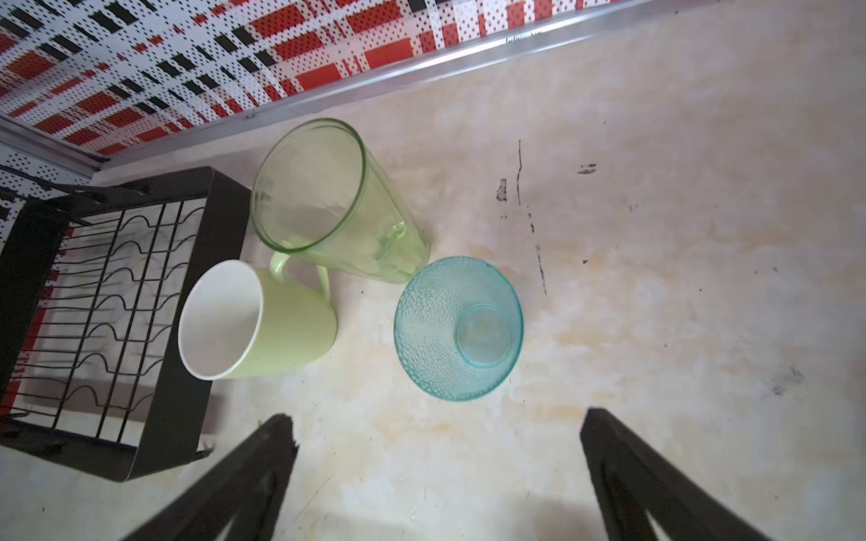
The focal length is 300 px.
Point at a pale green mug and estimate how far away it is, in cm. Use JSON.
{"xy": [248, 307], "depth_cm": 27.1}
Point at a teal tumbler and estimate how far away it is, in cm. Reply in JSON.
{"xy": [458, 320], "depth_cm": 27.8}
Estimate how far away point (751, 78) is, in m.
0.253
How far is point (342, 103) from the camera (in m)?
0.409
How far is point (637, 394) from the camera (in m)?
0.224
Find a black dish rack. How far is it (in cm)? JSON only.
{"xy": [100, 249], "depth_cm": 47.1}
